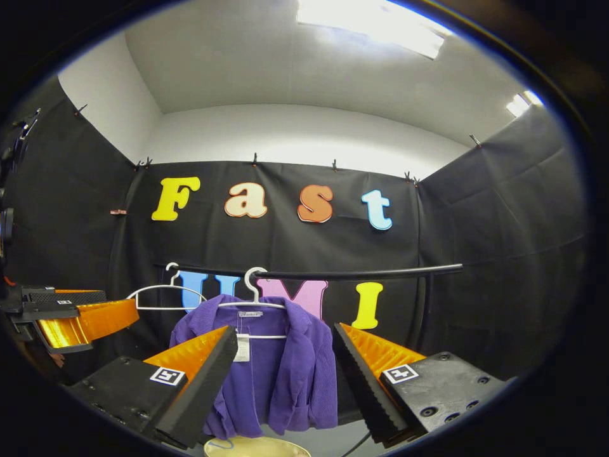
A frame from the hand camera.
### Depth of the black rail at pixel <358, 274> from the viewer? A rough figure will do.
I'd estimate 341 millimetres.

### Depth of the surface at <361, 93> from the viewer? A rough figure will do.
I'd estimate 1691 millimetres.

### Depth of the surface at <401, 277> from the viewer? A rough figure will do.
I'd estimate 310 millimetres.

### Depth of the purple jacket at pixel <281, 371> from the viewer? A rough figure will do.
I'd estimate 355 millimetres.

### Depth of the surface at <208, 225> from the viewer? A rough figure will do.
I'd estimate 933 millimetres.

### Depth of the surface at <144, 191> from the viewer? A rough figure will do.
I'd estimate 926 millimetres.

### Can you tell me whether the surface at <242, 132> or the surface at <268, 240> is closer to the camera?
Looks like the surface at <268, 240>.

